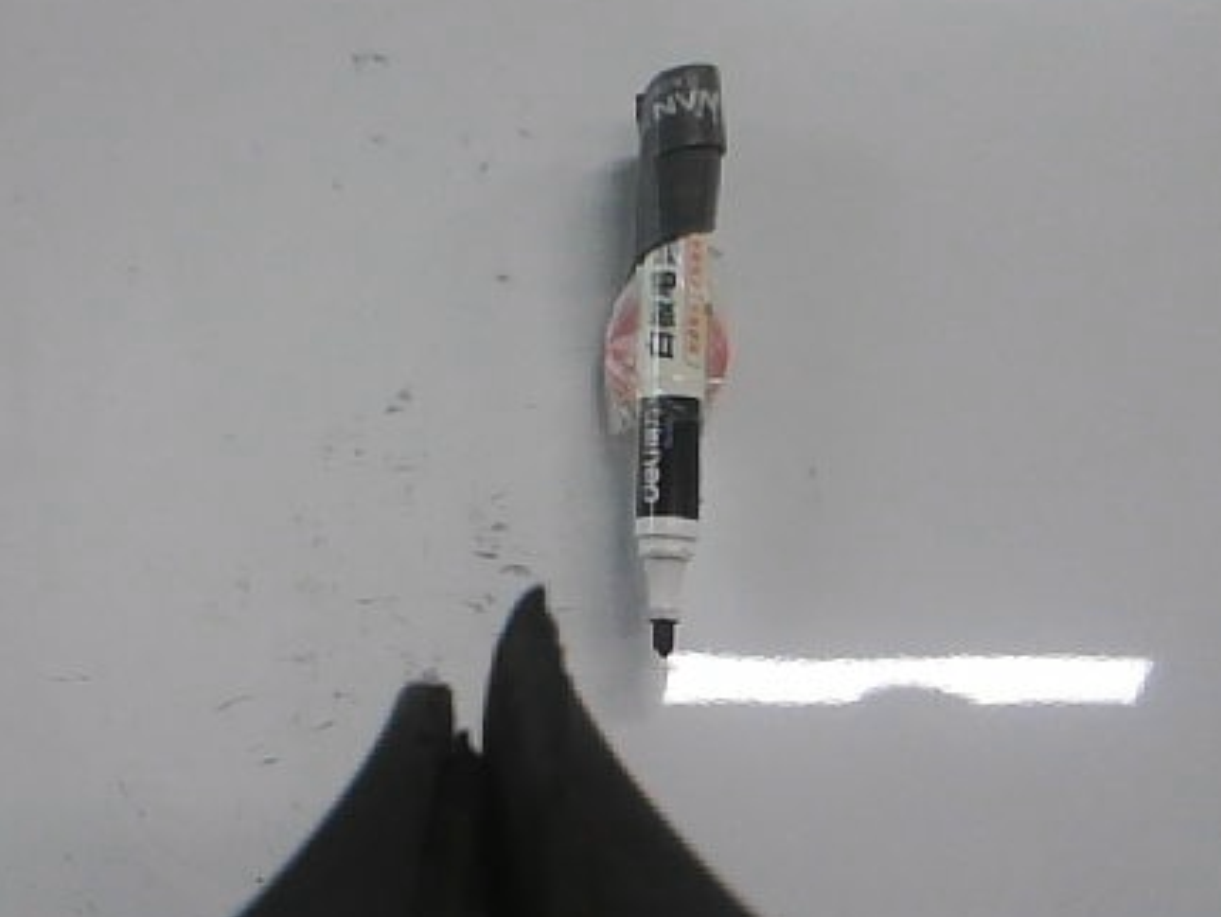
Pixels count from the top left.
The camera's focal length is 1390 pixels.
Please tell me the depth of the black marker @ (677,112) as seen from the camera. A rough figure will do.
approx. 0.33 m

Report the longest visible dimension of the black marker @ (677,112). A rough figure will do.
approx. 0.14 m

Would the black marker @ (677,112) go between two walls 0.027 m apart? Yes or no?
yes

